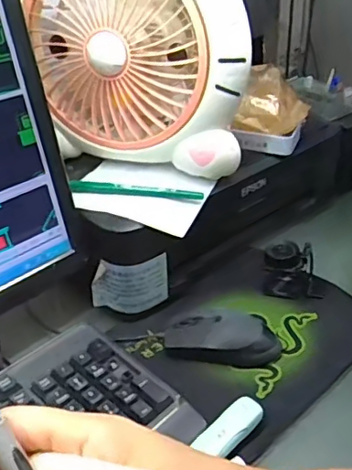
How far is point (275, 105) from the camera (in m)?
0.63
